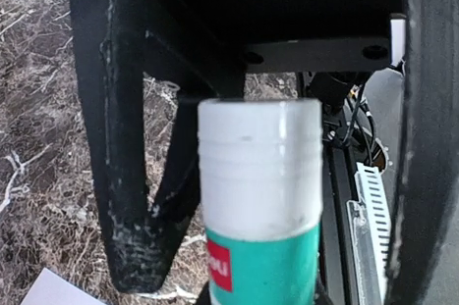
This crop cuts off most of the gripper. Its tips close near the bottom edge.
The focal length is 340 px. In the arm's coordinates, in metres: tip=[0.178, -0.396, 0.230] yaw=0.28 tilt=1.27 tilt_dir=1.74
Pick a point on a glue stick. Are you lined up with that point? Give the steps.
Glue stick: pixel (259, 149)
Where the gripper would land if lowered straight down: (263, 292)
Offset right in the image ≈ -0.021 m
Offset up in the image ≈ 0.005 m
Image right, in the arm's axes = (cos(yaw), sin(yaw)) = (cos(0.28), sin(0.28)) = (0.961, 0.276)
Image up, in the arm's axes = (-sin(yaw), cos(yaw)) = (-0.276, 0.961)
Move = offset right · image right + offset up · image up = -0.021 · (0.961, 0.276) + 0.005 · (-0.276, 0.961) = (-0.022, -0.001) m
New position = tip + move = (0.178, -0.396) + (-0.022, -0.001) = (0.156, -0.397) m
Distance to move = √((-0.022)² + (-0.001)²) = 0.022 m
Lined up (within 0.02 m)? 0.022 ≥ 0.02, so no
